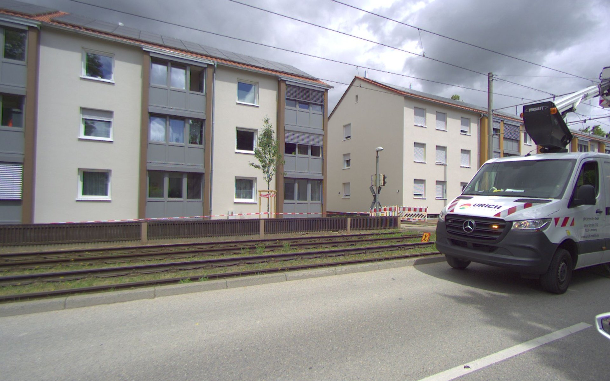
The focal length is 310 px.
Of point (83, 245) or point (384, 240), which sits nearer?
point (83, 245)

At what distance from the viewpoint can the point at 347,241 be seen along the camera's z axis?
10882 millimetres

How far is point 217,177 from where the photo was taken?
16660 millimetres

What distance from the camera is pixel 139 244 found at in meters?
9.19

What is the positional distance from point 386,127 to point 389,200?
5.41m

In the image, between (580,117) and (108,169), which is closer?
(108,169)

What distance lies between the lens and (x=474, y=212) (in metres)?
5.23

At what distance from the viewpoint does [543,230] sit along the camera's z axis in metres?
4.70

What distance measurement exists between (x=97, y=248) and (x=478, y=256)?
30.7 ft

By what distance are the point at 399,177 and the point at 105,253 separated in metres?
19.2

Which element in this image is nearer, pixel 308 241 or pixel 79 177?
pixel 308 241

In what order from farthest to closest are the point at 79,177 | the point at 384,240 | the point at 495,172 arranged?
the point at 79,177, the point at 384,240, the point at 495,172

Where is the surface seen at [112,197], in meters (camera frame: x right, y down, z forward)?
(-8.97, 0.18, 14.42)

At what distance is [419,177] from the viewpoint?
23876mm

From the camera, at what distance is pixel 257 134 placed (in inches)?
589

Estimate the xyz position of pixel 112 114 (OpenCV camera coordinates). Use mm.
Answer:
(-8969, -3473, 14408)

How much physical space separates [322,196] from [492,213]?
14.2 meters

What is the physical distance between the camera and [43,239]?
8866mm

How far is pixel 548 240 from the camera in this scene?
188 inches

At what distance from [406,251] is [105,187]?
1374cm

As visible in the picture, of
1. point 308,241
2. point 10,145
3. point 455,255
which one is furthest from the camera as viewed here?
point 10,145

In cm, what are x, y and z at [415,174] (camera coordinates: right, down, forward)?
(810, -130, 2348)

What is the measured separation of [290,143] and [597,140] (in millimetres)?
38986
